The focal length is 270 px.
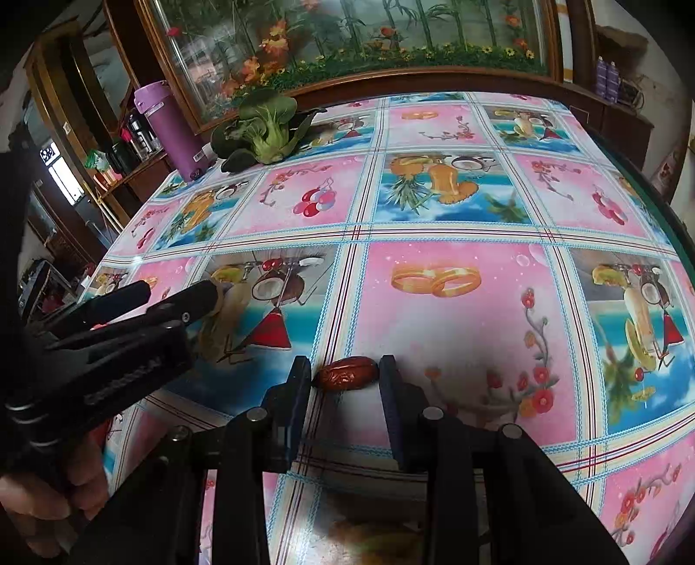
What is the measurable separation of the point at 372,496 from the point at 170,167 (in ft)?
5.26

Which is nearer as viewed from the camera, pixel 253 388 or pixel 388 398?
pixel 388 398

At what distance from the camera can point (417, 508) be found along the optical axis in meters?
0.08

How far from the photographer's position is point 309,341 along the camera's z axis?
14.9 cm

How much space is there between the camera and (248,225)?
24.1 centimetres

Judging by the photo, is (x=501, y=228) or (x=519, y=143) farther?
(x=519, y=143)

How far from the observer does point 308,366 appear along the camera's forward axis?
0.12 meters

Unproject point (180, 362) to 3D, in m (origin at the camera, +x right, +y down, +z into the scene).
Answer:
(-0.064, 0.027, 0.088)

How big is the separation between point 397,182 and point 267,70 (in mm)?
1193

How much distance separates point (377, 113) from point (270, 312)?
35.0 centimetres

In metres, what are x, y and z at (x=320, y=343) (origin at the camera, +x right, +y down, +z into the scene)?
(-0.013, 0.027, 0.147)

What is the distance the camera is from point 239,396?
0.14 meters

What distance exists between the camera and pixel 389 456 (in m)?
0.10

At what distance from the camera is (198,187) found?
36.2 cm

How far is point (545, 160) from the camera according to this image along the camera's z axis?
0.673 feet

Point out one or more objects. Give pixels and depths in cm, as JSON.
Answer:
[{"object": "pink tablecloth", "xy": [447, 330], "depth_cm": 13.2}]

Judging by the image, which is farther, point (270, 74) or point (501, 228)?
point (270, 74)

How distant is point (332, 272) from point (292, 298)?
0.03 m
